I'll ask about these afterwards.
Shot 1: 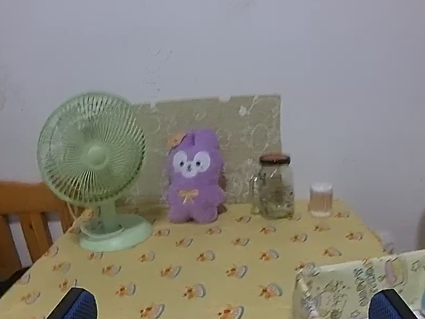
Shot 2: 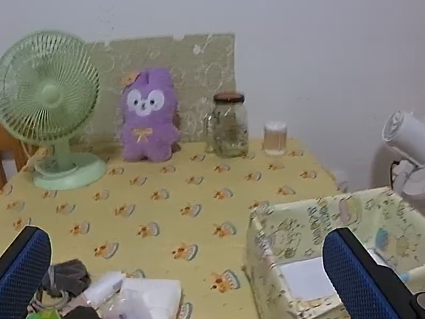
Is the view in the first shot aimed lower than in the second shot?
no

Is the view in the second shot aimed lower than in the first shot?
yes

